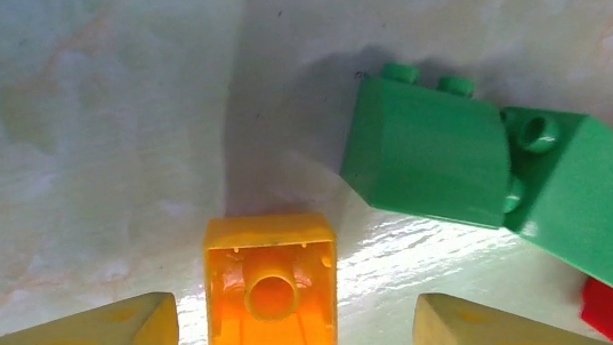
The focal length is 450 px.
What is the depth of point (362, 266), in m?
0.13
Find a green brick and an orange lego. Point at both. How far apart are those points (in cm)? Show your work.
Green brick: pixel (585, 209), depth ~ 10.3 cm
Orange lego: pixel (271, 264), depth ~ 11.0 cm
Difference across the image ~ 7.4 cm
Depth difference = 11.0 - 10.3 = 0.7 cm
Total distance = sqrt(difference across the image**2 + depth difference**2) = sqrt(7.4**2 + 0.7**2) = 7.4 cm
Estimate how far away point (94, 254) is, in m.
0.12
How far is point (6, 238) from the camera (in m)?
0.12
